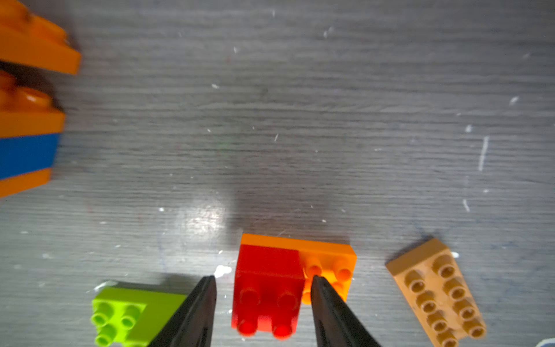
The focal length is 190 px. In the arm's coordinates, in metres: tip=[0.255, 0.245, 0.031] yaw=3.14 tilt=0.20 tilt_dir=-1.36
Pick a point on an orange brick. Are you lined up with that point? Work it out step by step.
Orange brick: pixel (425, 271)
Going straight down, the gripper lands at: (270, 285)
Offset right in the image: about 0.083 m
Offset up in the image: about 0.000 m
Image right, in the arm's axes = (cos(yaw), sin(yaw)) = (cos(3.14), sin(3.14)) = (-1.000, 0.002)
Image up, in the arm's axes = (-sin(yaw), cos(yaw)) = (-0.002, -1.000)
Move = offset right * image right + offset up * image up = 0.083 * (-1.000, 0.002) + 0.000 * (-0.002, -1.000) = (-0.083, 0.000) m
Target = tip + move = (0.255, 0.245) + (-0.083, 0.000) = (0.172, 0.245) m
Length of the move = sqrt((-0.083)^2 + 0.000^2) = 0.083 m
Lined up (within 0.02 m)? 0.083 >= 0.02, so no
